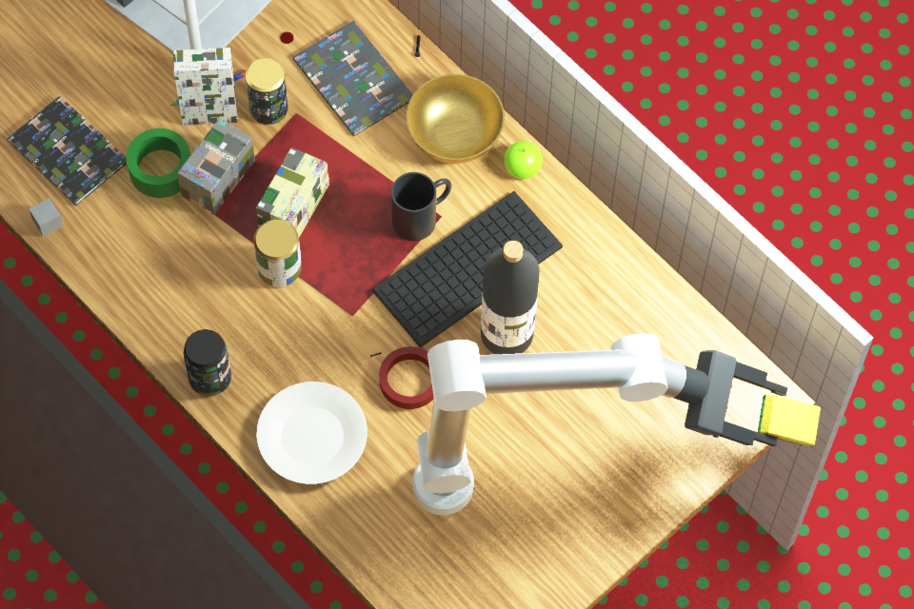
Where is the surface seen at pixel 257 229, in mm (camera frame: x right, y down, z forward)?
(-326, -122, 4224)

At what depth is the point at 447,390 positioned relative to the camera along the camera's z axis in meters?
3.707

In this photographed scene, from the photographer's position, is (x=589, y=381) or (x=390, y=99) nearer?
(x=589, y=381)

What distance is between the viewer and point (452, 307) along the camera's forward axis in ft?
14.015

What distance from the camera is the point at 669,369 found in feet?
12.907

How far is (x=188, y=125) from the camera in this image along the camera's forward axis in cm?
442.8

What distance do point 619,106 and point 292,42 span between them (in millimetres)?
601

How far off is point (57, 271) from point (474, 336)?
703 mm

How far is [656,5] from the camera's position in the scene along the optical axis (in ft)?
18.132

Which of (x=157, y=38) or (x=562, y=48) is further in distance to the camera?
(x=562, y=48)

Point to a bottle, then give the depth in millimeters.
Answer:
[509, 300], 4054 millimeters

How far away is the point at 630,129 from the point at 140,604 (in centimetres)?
121.3

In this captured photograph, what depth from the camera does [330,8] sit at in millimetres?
4532

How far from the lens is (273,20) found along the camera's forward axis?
452.0 cm

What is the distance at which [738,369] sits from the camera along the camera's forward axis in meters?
4.029

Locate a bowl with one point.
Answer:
[455, 118]

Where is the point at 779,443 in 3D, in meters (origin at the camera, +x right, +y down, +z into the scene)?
(0.583, 0.252, 4.681)

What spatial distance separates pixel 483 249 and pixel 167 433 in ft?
3.445

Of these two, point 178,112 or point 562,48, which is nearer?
point 178,112
